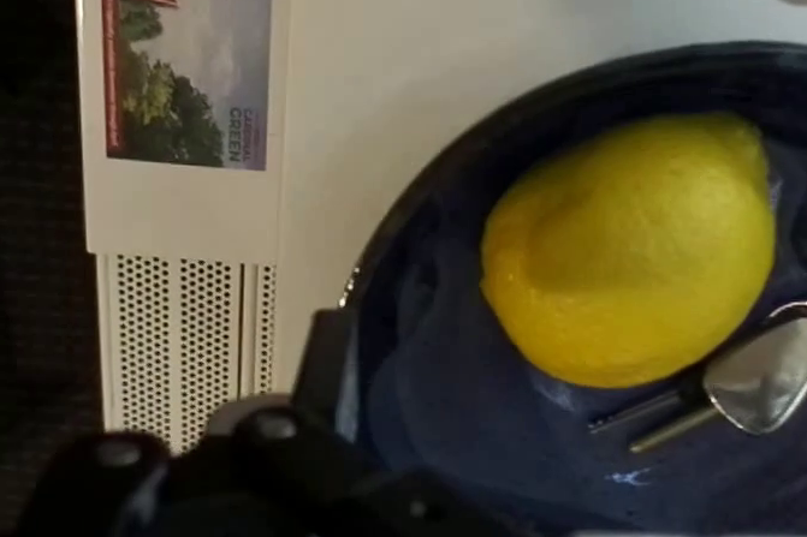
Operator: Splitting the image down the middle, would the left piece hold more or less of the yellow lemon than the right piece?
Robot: less
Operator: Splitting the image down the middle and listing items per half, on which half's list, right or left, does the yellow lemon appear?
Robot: right
